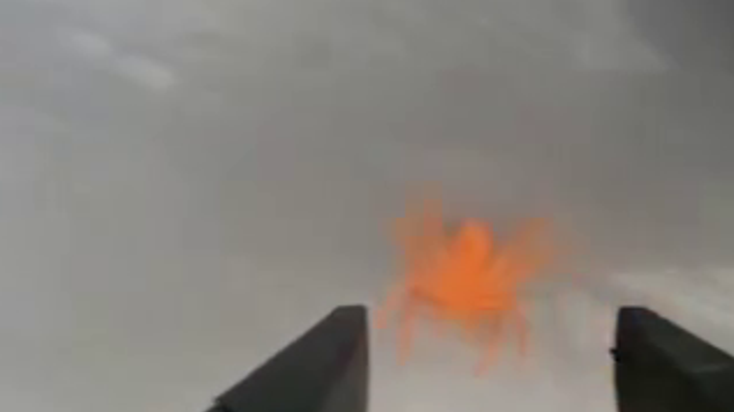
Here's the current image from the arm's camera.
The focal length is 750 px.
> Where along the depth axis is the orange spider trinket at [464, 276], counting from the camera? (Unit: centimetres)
13.6 cm
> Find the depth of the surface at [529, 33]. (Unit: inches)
4.8 in
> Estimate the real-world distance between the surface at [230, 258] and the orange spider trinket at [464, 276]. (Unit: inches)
1.7 in
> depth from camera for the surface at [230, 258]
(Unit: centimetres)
14.0 cm
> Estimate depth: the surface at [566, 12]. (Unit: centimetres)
12.1 cm
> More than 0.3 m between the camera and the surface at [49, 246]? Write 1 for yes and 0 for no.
0
